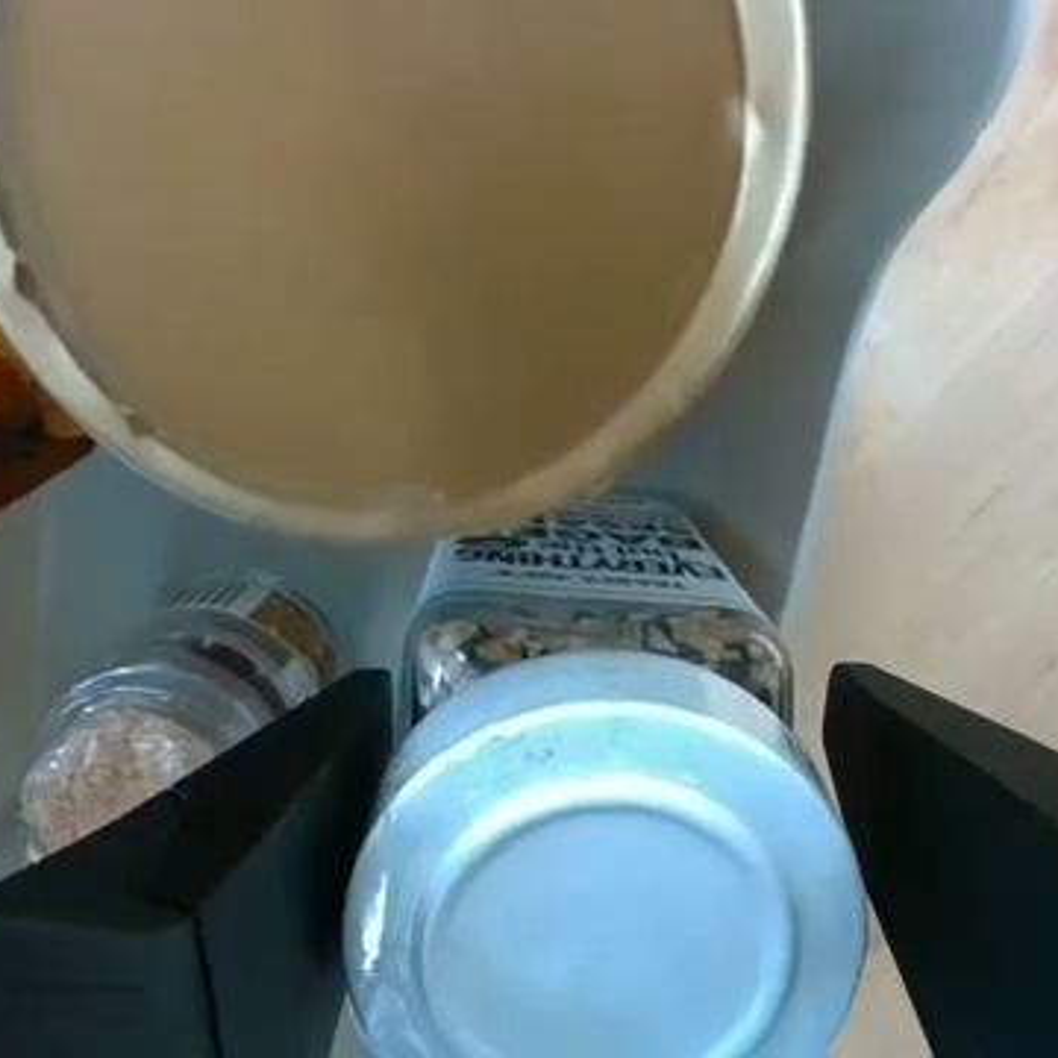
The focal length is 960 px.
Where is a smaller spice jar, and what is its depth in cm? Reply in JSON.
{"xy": [168, 706], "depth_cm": 14.0}
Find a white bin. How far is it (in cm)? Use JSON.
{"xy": [809, 260], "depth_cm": 17.3}
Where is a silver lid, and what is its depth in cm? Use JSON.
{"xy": [603, 880], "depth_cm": 7.4}
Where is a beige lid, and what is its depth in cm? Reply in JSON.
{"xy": [362, 218], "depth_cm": 6.4}
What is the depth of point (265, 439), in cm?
6.8
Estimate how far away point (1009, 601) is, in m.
0.187
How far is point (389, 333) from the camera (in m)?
0.066
